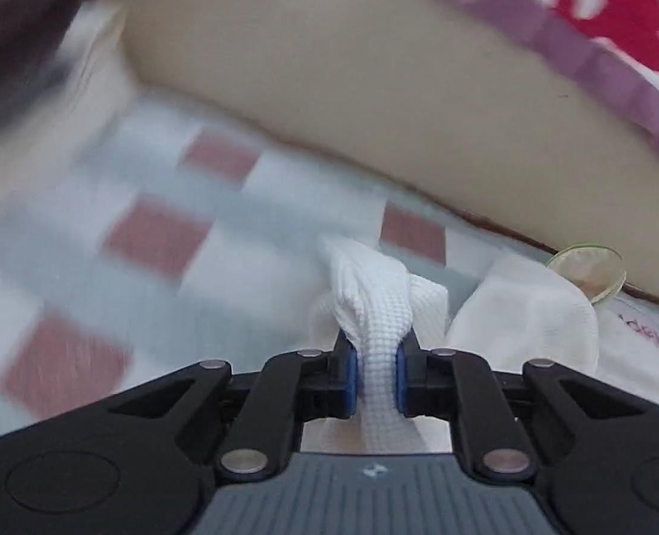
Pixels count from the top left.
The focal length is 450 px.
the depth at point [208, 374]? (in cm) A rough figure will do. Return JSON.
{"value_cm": 10}
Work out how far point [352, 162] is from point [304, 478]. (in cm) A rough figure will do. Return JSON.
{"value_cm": 47}
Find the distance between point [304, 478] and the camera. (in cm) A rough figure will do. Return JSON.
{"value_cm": 6}
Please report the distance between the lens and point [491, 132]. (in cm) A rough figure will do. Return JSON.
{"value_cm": 43}
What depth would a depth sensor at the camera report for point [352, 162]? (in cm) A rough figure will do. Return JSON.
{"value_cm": 51}
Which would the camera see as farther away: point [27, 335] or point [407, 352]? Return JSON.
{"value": "point [27, 335]"}
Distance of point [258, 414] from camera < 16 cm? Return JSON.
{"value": true}
